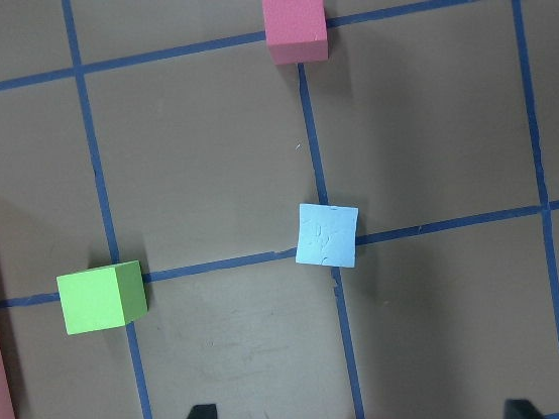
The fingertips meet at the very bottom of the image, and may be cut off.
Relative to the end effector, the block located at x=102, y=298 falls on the left.
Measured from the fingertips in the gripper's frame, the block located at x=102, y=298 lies 23.5 cm to the left, 3.2 cm down and 30.6 cm forward.
